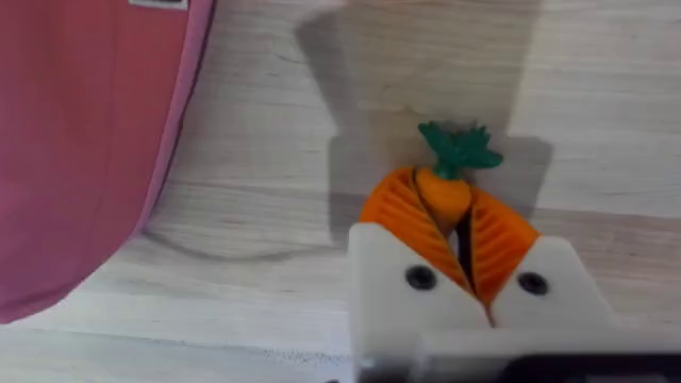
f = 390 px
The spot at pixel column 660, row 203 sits 19 centimetres from the camera.
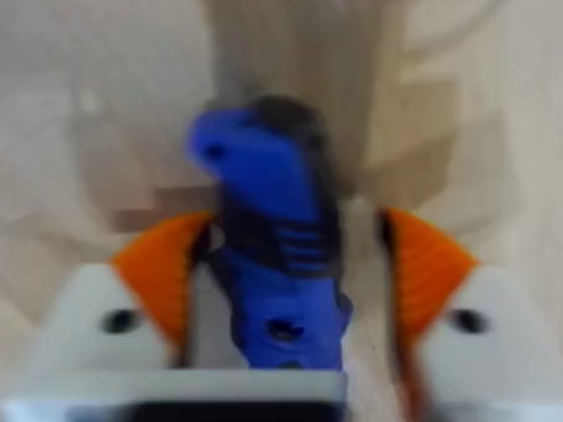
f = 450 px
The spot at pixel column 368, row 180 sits 20 centimetres from the camera.
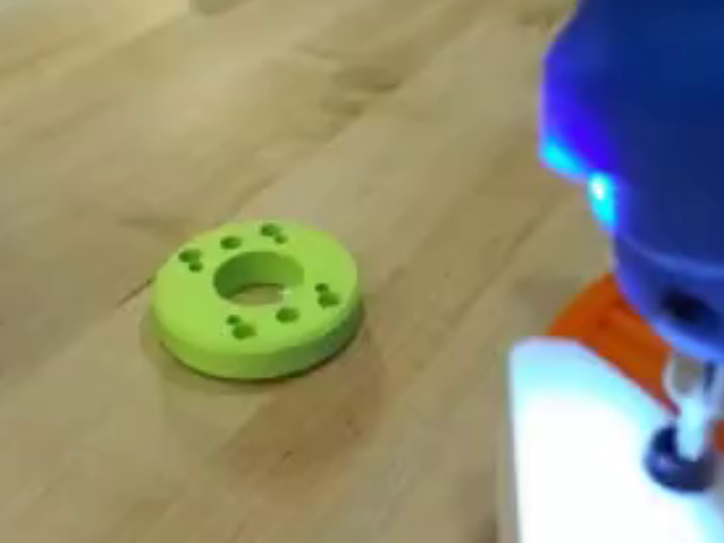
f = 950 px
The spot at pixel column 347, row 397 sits 39 centimetres from the camera.
